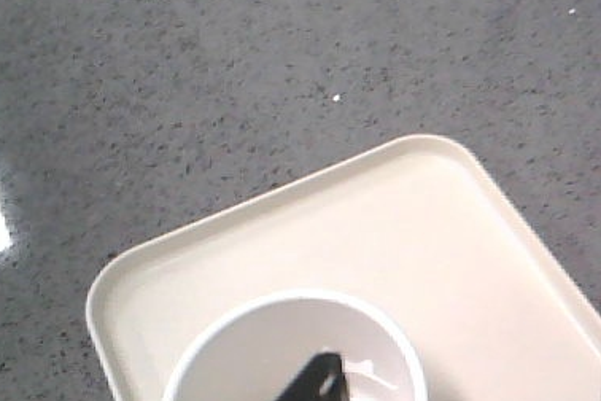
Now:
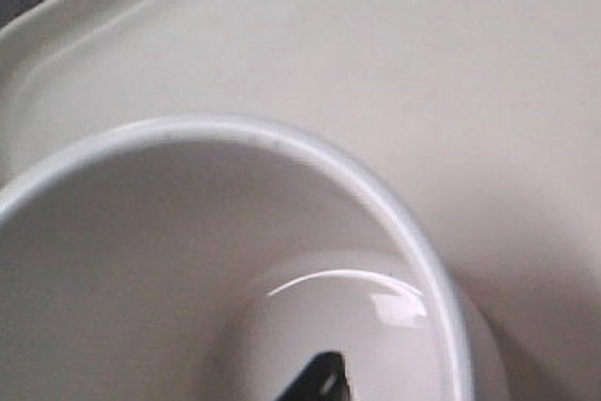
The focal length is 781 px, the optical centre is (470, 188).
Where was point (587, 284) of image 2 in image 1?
out of view
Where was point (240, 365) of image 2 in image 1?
out of view
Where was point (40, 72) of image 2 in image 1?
[139, 278]
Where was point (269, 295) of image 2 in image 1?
out of view
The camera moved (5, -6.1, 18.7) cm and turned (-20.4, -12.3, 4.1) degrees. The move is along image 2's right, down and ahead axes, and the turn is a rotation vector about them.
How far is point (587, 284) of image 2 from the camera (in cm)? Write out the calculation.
Same point in image 1: out of view, so can't triangulate
Depth by eye ≈ 20.0 cm
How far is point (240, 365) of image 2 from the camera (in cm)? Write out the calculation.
Same point in image 1: out of view, so can't triangulate
Depth by eye ≈ 20.6 cm
